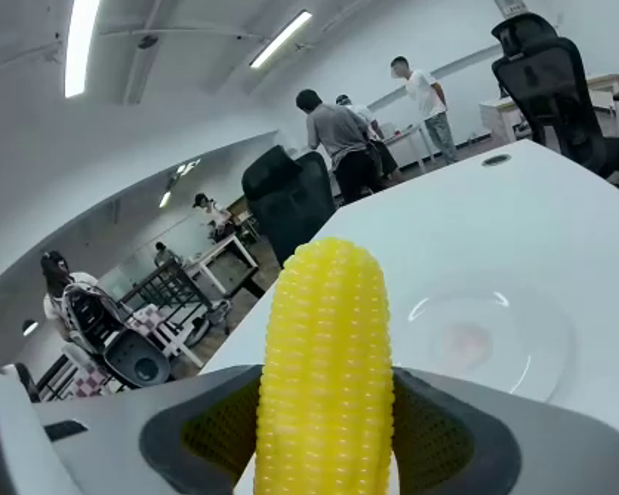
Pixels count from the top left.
more distant: pixel (227, 322) or the yellow corn cob @ (322, 423)	Pixel (227, 322).
pixel (212, 165) camera distance	21.2 ft.
depth to pixel (406, 147)	12.5 ft.
